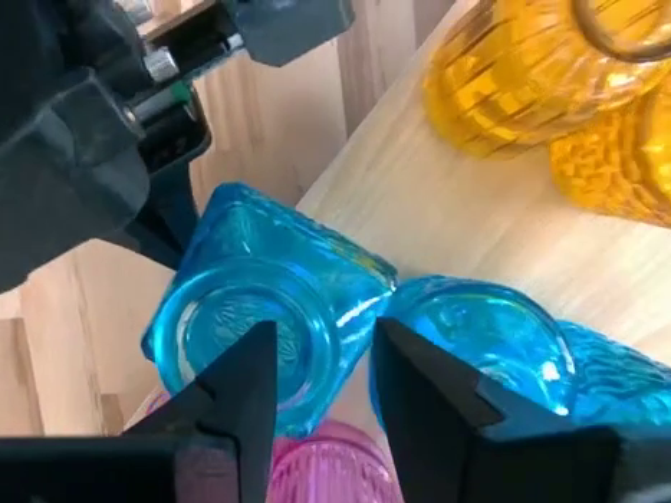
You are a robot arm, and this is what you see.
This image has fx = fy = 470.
left or right the yellow vase at (542,62): right
distance camera to the yellow vase at (542,62): 14 cm
the yellow vase at (542,62) height off gripper centerline, wrist view: up: 6 cm
